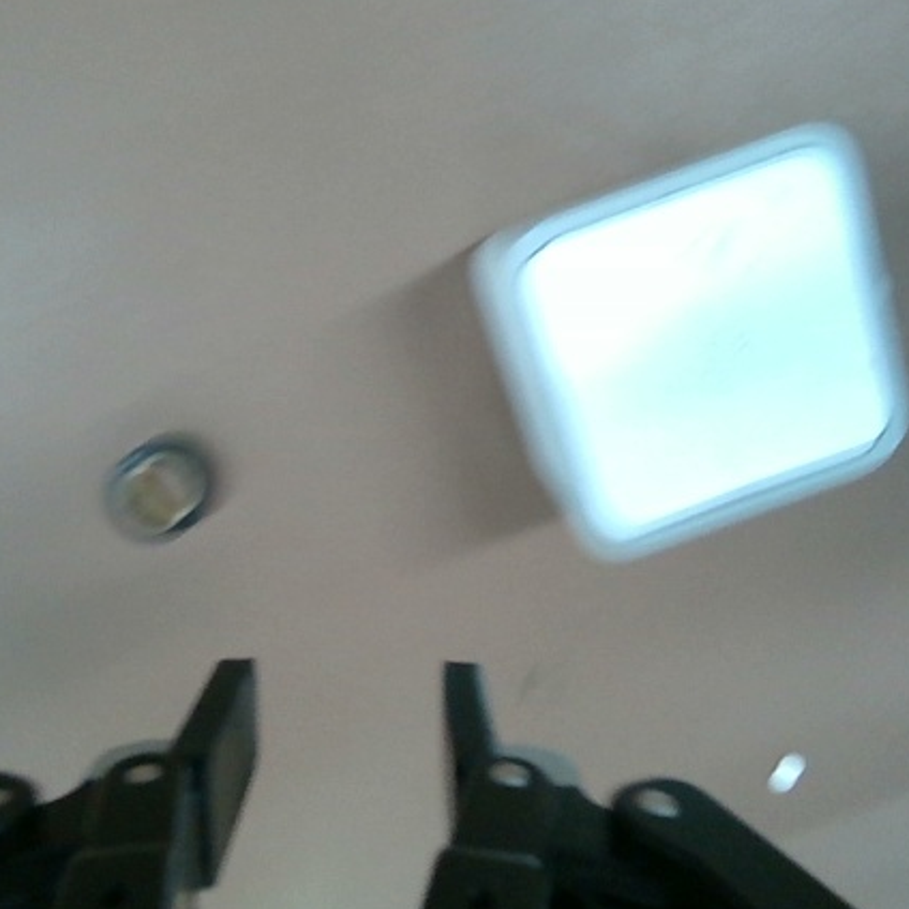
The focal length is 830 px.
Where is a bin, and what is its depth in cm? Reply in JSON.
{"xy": [702, 337], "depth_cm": 34.4}
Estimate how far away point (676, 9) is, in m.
0.422
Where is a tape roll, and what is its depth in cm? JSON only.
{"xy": [159, 487], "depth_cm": 46.9}
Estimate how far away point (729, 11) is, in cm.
42.4
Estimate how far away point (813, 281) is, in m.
0.343
